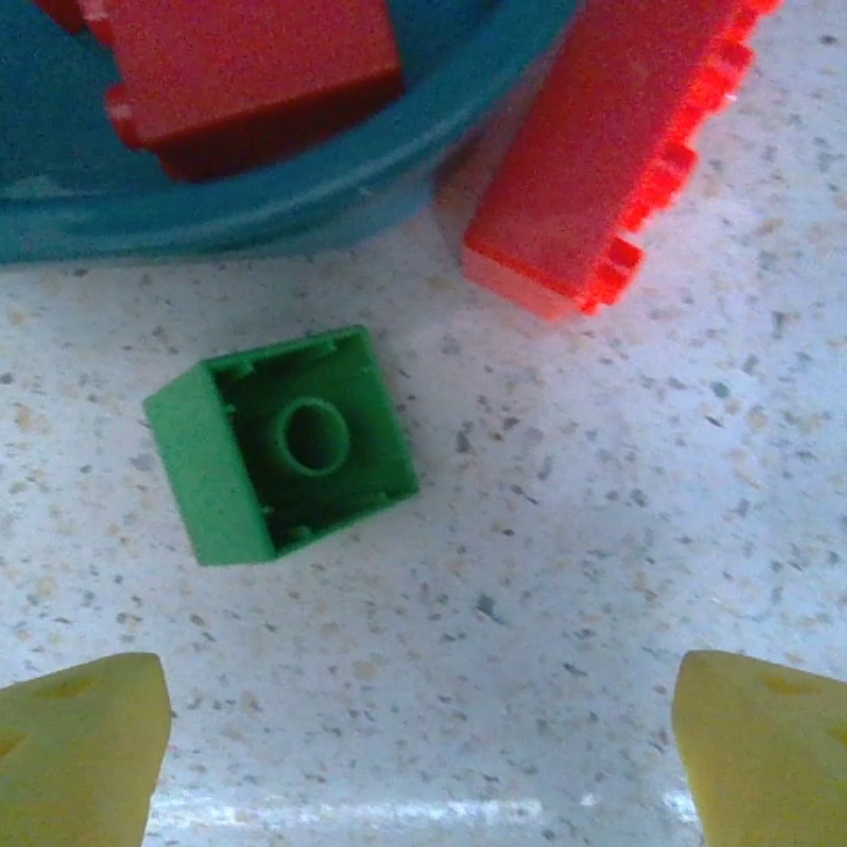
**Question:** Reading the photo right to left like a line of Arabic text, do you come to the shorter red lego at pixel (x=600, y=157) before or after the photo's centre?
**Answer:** before

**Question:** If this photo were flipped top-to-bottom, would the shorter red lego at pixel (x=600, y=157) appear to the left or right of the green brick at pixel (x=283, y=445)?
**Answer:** right

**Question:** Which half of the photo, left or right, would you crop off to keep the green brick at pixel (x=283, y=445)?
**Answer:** right

